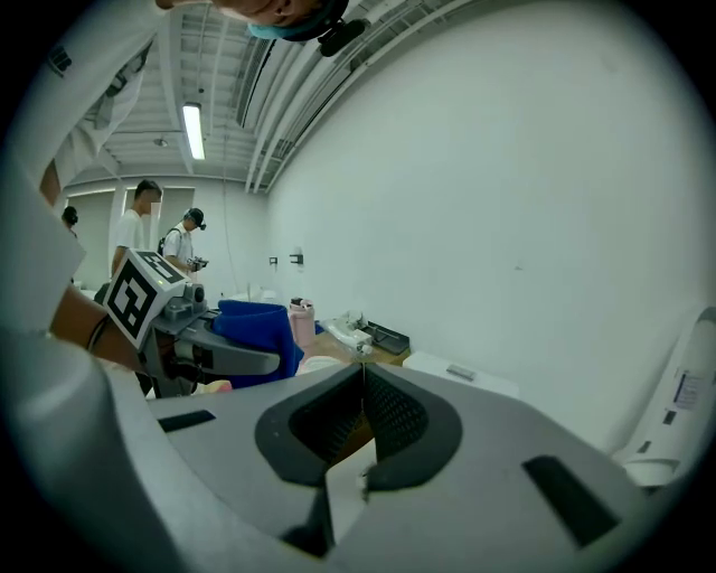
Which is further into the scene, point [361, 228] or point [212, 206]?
point [212, 206]
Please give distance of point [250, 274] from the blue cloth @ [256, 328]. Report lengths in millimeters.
3787 millimetres
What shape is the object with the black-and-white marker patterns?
a cube
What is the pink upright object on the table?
a bottle or tumbler
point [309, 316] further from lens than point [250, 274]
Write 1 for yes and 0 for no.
0
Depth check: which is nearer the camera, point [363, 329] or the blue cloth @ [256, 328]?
the blue cloth @ [256, 328]
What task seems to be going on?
handling a blue item with hand-held grippers
